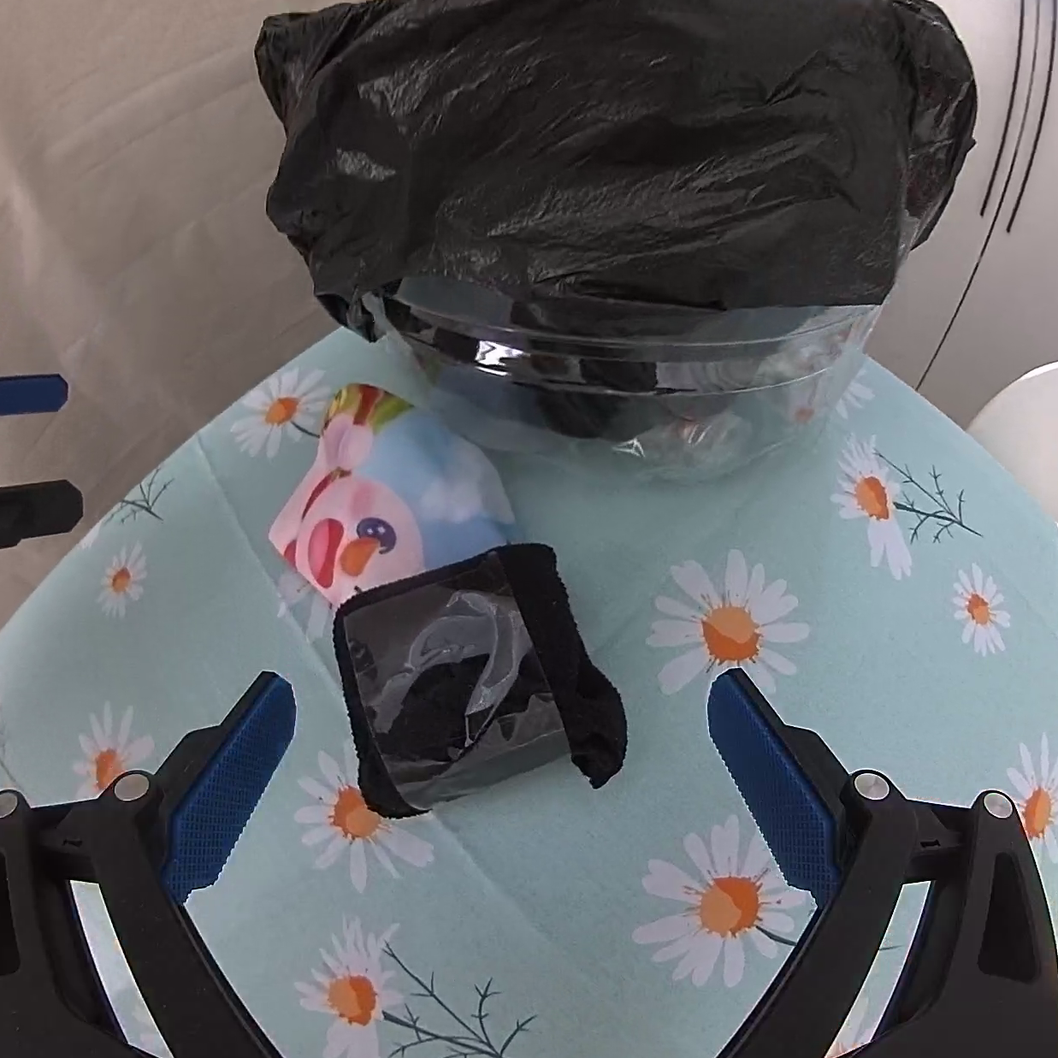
Between the black cloth roll at (471, 681) and the cartoon wrapper at (394, 501), the one more in the foreground is the black cloth roll.
The black cloth roll at (471, 681) measures 2.7 in across.
When the desk at (882, 732) and the black trash bag at (625, 133) are compared by distance to the camera, the closer is the black trash bag.
